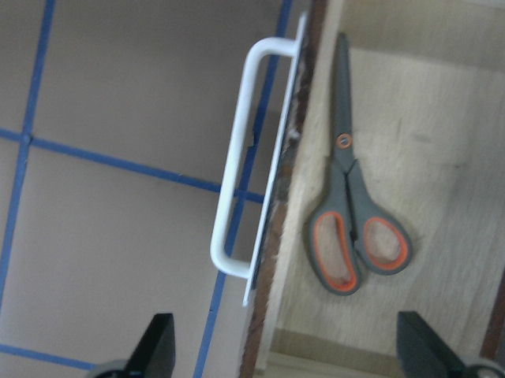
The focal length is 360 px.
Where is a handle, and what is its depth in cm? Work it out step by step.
Pixel: (274, 45)
Opposite edges: (229, 274), (276, 37)
Span in the image = sqrt((276 - 229)^2 + (274 - 37)^2) = 242 px
Actual span: about 16.6 cm
Distance = focal length * actual span / span in the image = 360 * 16.6 / 242 = 24.7 cm
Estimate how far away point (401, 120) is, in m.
0.281
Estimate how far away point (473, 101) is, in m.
0.278
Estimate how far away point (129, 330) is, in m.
0.420
